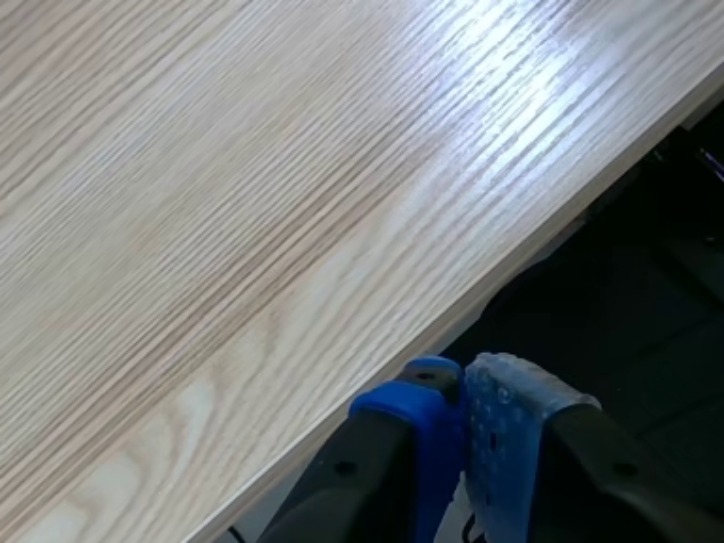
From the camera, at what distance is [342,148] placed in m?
0.224

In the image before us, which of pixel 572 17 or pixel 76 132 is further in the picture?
pixel 76 132

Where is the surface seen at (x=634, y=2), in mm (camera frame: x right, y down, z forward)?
(76, -75, 212)

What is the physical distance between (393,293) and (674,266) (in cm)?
25.7

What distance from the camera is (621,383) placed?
0.395 meters

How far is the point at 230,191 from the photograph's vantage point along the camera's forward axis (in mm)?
231

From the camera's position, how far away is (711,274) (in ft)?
1.293

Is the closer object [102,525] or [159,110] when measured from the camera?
[102,525]

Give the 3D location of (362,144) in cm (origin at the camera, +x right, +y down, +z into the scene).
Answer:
(0.1, -3.7, 22.3)

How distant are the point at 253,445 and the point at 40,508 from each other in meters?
0.069

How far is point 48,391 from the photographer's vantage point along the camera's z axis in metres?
0.228

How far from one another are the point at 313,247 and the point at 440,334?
4.5 centimetres

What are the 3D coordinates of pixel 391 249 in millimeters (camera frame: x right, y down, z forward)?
(8, -6, 211)

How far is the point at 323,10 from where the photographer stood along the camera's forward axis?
0.241 meters

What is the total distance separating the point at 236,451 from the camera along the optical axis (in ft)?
0.675

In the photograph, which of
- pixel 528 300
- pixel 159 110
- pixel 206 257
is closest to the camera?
pixel 206 257

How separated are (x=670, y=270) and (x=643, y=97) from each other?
0.745 feet

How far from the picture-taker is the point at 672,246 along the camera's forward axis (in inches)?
15.96

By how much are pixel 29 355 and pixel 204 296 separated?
0.199 ft

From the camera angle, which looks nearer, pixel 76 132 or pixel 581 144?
pixel 581 144

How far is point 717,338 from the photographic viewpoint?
38.6cm

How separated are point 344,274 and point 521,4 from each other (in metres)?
0.094

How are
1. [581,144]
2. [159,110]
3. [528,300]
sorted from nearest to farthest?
[581,144] < [159,110] < [528,300]
